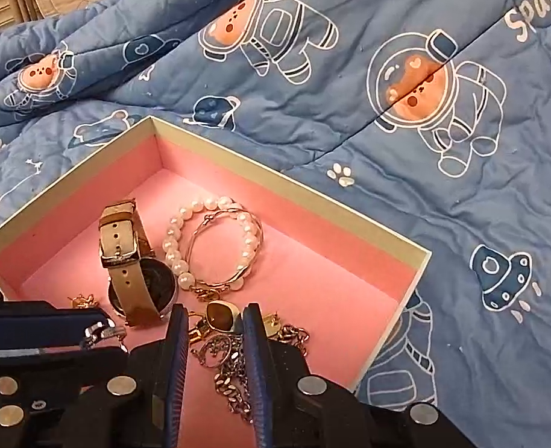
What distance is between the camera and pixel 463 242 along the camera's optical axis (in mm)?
230

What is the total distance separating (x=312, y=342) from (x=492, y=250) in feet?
0.463

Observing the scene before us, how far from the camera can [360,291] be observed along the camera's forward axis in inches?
8.24

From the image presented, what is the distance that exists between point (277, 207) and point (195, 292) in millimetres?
69

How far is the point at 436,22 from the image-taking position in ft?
0.674

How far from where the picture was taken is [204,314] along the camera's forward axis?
19.7 cm

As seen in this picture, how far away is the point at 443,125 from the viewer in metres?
0.231

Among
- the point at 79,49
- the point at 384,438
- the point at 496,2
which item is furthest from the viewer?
the point at 79,49

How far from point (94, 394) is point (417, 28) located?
26.0 cm

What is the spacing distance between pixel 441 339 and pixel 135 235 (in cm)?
17.4

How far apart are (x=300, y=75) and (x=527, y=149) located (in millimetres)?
176

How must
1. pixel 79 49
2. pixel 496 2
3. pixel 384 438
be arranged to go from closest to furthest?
1. pixel 384 438
2. pixel 496 2
3. pixel 79 49

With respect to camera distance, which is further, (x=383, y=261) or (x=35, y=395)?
(x=383, y=261)

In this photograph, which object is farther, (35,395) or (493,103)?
(493,103)

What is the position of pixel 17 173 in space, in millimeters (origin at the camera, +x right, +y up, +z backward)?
(-217, 43, -259)

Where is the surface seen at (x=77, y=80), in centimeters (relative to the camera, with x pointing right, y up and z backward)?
(-18.3, 13.8, -29.7)

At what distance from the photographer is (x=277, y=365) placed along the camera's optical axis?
9.3cm

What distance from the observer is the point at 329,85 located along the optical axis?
0.830 ft

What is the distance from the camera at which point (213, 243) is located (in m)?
0.230

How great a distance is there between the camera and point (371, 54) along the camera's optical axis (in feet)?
0.763

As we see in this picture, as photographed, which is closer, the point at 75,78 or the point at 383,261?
the point at 383,261

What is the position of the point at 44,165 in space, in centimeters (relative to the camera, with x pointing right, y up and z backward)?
(-19.4, 5.0, -26.8)

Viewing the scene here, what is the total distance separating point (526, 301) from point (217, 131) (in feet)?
0.880
